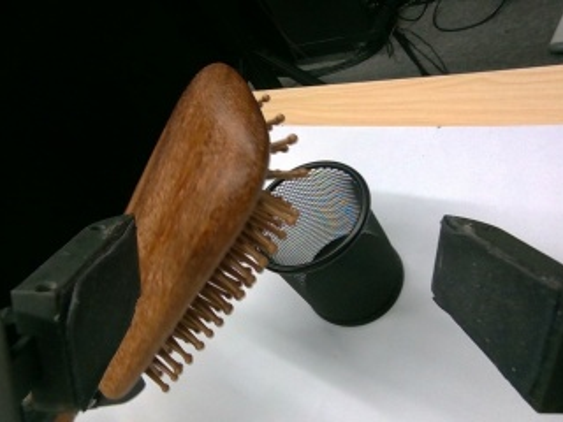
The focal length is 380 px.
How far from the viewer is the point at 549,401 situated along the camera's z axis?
2.83 inches

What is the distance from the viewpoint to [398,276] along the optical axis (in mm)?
301

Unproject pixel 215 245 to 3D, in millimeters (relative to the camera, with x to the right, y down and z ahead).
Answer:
(-24, 12, 136)

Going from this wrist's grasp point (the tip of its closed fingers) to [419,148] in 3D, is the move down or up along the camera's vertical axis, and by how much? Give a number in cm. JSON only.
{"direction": "up", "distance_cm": 6.6}

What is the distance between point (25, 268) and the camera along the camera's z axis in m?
1.122

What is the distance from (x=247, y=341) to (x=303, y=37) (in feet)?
5.086

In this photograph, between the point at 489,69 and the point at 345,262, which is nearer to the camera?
the point at 345,262

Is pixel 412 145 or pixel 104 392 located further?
pixel 412 145

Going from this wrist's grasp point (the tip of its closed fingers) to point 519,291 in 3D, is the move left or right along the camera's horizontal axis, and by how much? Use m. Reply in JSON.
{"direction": "right", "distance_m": 0.044}

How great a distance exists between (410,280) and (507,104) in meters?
0.210

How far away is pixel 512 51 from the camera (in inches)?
50.15

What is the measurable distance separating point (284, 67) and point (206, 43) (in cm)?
32.5

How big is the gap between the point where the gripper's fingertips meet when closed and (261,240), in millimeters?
35

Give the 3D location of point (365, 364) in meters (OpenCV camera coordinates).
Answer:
(0.059, 0.111, 0.280)

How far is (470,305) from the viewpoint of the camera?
8.9 centimetres

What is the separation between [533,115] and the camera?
0.360m

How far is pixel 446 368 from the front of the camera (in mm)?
255

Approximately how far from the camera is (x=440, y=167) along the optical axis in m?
0.349

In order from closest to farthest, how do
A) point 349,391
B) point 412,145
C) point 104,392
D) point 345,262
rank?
1. point 104,392
2. point 345,262
3. point 349,391
4. point 412,145

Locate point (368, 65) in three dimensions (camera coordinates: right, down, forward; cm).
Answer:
(35.7, -60.2, 160.8)

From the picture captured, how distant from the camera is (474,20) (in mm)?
1450

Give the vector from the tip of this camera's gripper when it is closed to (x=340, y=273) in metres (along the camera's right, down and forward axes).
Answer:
(0.037, 0.033, 0.134)

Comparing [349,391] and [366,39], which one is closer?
[349,391]

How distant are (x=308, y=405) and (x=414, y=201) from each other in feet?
0.617

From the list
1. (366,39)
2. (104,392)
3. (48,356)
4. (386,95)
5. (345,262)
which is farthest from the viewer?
(366,39)

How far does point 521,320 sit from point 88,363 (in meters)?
0.081

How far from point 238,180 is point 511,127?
0.300 metres
